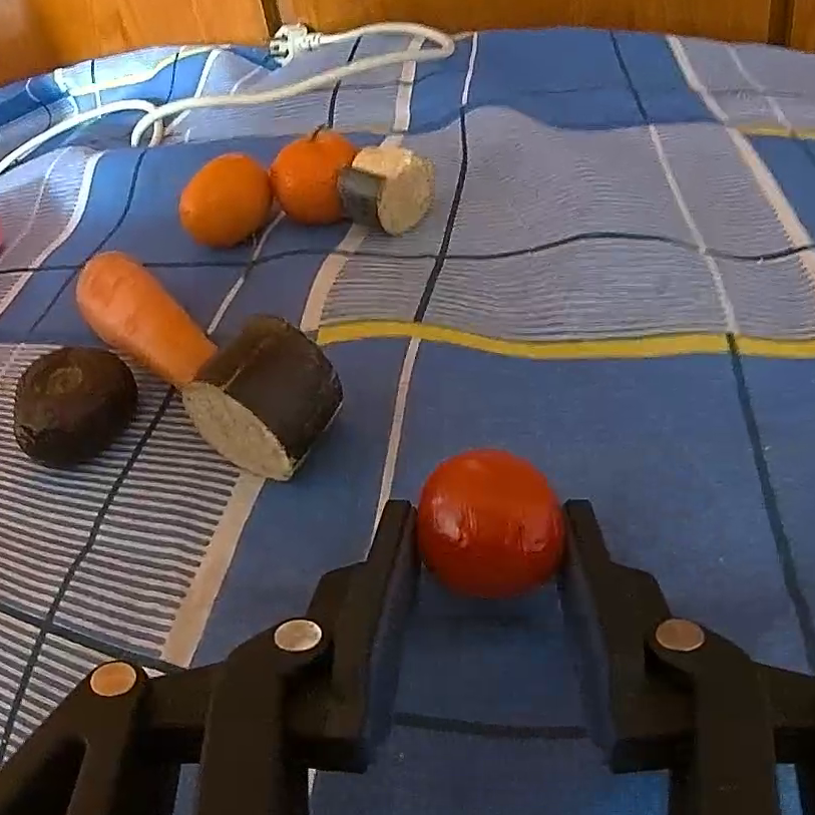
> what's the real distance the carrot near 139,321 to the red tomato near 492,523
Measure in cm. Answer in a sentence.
My estimate is 13.0 cm.
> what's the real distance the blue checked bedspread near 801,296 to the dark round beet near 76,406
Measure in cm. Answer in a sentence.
My estimate is 22.4 cm.
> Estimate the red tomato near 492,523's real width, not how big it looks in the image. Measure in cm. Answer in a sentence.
My estimate is 2.6 cm.
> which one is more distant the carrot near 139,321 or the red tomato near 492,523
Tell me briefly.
The carrot, I'd say.
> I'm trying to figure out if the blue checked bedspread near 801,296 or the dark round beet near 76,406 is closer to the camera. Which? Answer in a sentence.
The dark round beet is closest.
